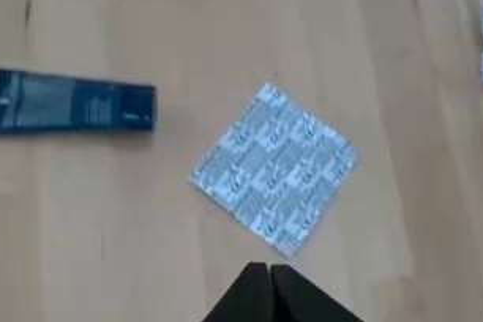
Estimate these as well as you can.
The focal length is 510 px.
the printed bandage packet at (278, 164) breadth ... 8.1 centimetres
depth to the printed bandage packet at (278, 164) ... 33.9 centimetres
